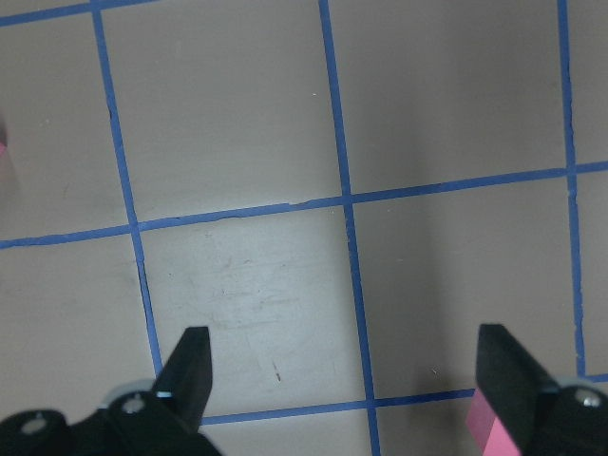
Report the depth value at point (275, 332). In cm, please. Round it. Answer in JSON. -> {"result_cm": 51}
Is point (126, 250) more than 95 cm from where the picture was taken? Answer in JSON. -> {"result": false}
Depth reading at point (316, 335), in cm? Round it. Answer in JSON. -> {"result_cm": 51}
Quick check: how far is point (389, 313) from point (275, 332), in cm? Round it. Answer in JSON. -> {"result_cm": 13}
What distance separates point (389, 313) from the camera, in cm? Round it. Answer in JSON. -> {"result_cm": 50}
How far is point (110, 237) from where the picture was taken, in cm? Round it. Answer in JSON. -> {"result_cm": 50}
